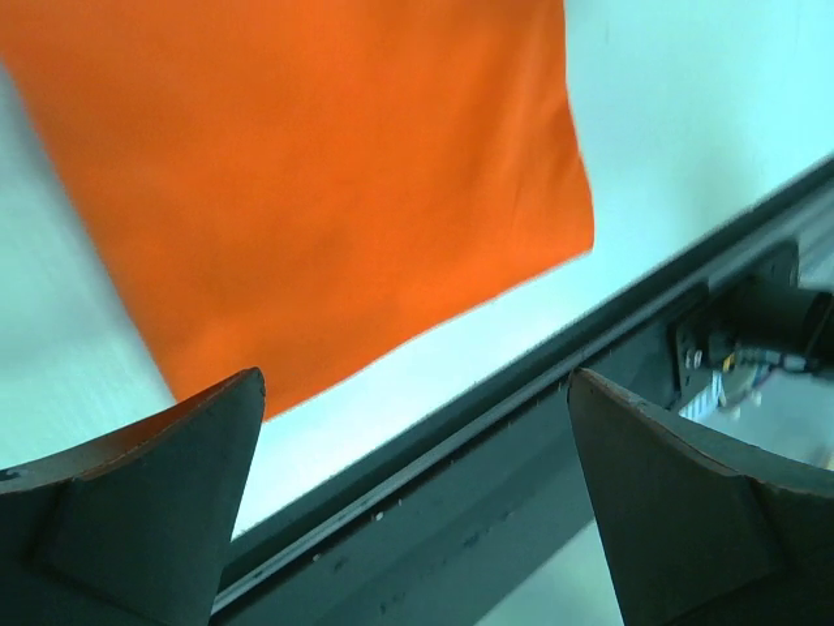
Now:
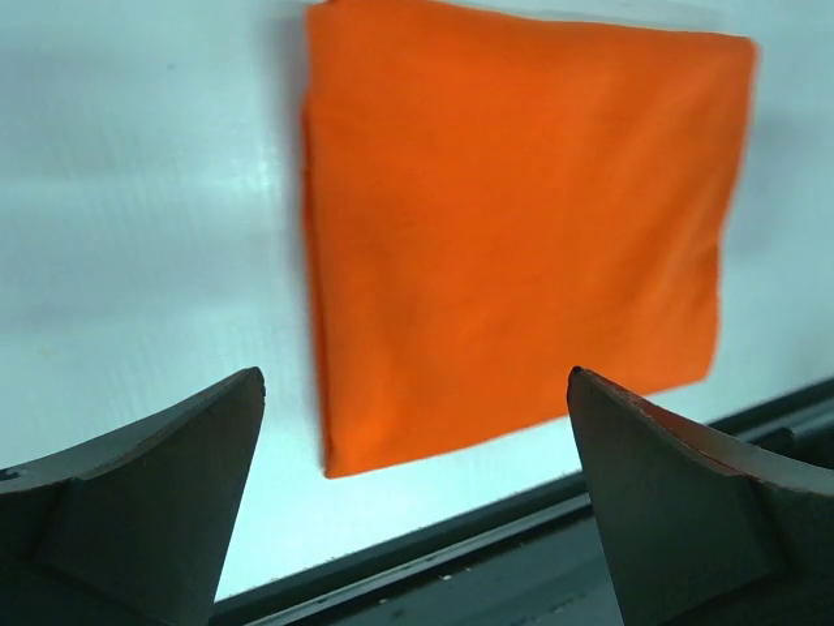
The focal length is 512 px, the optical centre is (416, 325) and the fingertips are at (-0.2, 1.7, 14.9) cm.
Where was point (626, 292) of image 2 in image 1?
[468, 173]
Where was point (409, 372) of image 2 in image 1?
[241, 313]
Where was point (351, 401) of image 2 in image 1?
[184, 353]
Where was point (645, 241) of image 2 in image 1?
[476, 111]
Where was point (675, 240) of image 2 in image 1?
[512, 103]
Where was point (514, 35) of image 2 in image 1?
out of view
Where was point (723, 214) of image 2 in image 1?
[563, 63]
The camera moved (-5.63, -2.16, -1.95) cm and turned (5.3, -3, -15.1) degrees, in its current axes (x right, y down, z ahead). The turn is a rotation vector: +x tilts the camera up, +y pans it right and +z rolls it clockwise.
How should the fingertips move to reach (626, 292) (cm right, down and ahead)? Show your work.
Same point in image 1: (468, 173)
Lens distortion: small
Without the rotation = (468, 173) rotated by (-5.3, 3, 15.1) degrees = (525, 244)
Disparity in x = 525 - 626 = -101 px
Pixels from centre = 525 - 416 = 109 px
Depth = (focal length * move right - pixels from centre * move ahead) / disparity = (512 * (-5.63) - 109 * (-1.95)) / (-101) = (-2882.56 - (-212.55)) / (-101) = -2670.01 / (-101) = 26.4 cm
Right of the camera = (x - centre x) * depth / focal length = (626 - 416) * 26.4 / 512 = 10.8 cm
Down from the camera = (y - centre y) * depth / focal length = (292 - 325) * 26.4 / 512 = -1.7 cm
From the fingertips = (right, down, depth) - fingertips = (10.8, -1.7, 26.4) - (-0.2, 1.7, 14.9) = (11.0, -3.4, 11.5) cm
Is that point where the fingertips would close? no
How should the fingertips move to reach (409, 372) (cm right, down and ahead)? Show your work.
Same point in image 1: (241, 313)
Lens distortion: small
Without the rotation = (241, 313) rotated by (-5.3, 3, 15.1) degrees = (273, 319)
Disparity in x = 273 - 409 = -136 px
Pixels from centre = 273 - 416 = -143 px
Depth = (focal length * move right - pixels from centre * move ahead) / disparity = (512 * (-5.63) - (-143) * (-1.95)) / (-136) = (-2882.56 - 278.85) / (-136) = -3161.41 / (-136) = 23.2 cm
Right of the camera = (x - centre x) * depth / focal length = (409 - 416) * 23.2 / 512 = -0.3 cm
Down from the camera = (y - centre y) * depth / focal length = (372 - 325) * 23.2 / 512 = 2.1 cm
From the fingertips = (right, down, depth) - fingertips = (-0.3, 2.1, 23.2) - (-0.2, 1.7, 14.9) = (-0.1, 0.4, 8.3) cm
Is that point where the fingertips would close? no
